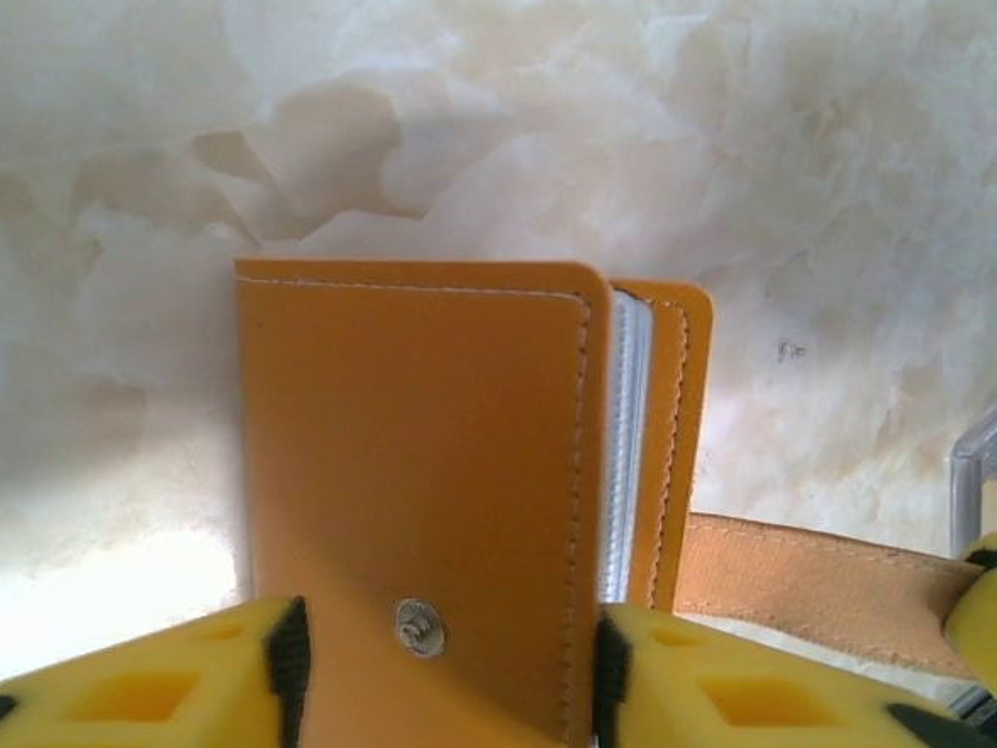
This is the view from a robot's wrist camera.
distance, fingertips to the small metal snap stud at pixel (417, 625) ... 0.8 centimeters
